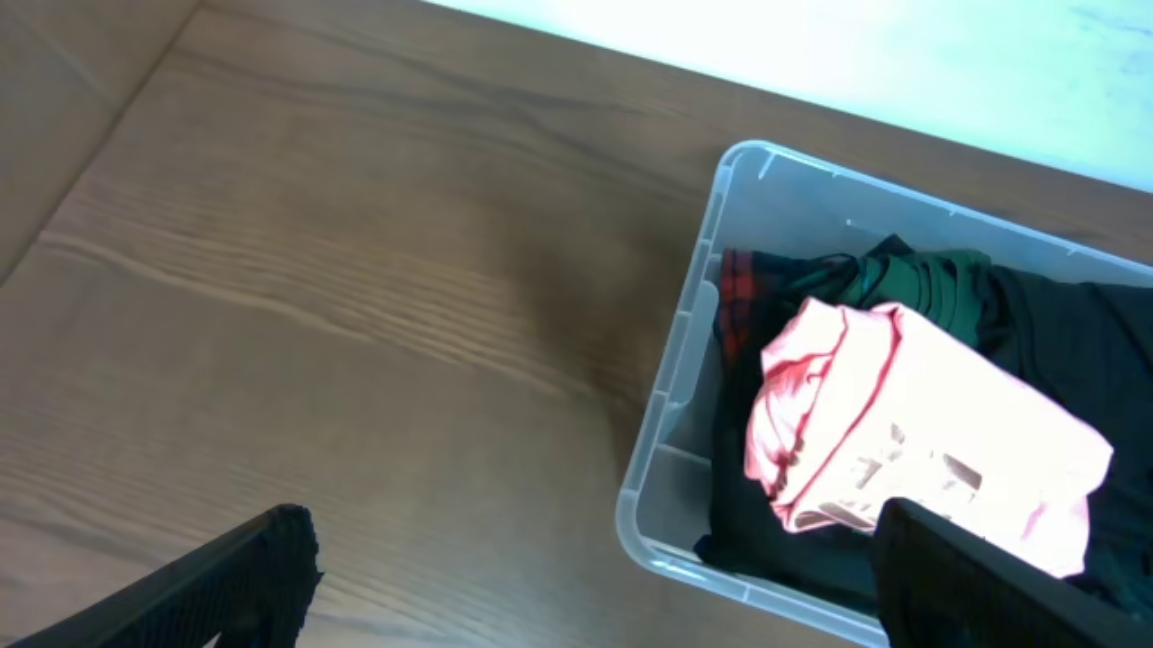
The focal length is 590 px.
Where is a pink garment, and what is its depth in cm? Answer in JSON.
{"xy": [919, 432], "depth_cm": 29.7}
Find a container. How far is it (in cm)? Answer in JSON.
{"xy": [678, 486], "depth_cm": 43.6}
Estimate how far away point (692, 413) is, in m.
0.45
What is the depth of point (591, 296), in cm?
48.8
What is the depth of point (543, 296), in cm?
48.6
